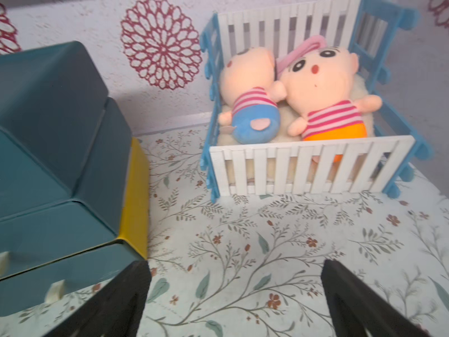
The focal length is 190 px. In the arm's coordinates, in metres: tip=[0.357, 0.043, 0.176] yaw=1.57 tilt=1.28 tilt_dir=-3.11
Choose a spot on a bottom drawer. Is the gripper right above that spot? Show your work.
Bottom drawer: pixel (17, 293)
Going straight down, the gripper lands at: (250, 332)
Error right in the picture: about -0.276 m
Error up in the picture: about 0.029 m
Picture right, in the arm's axes = (cos(yaw), sin(yaw)) = (cos(1.57), sin(1.57)) = (0.001, 1.000)
Picture up, in the arm's axes = (-sin(yaw), cos(yaw)) = (-1.000, 0.001)
Move = error right * picture right + error up * picture up = -0.276 * (0.001, 1.000) + 0.029 * (-1.000, 0.001) = (-0.029, -0.276) m
Target = tip + move = (0.357, 0.043) + (-0.029, -0.276) = (0.328, -0.233) m
Distance to move = sqrt((-0.029)^2 + (-0.276)^2) = 0.278 m
Lined up (within 0.02 m)? 0.278 >= 0.02, so no
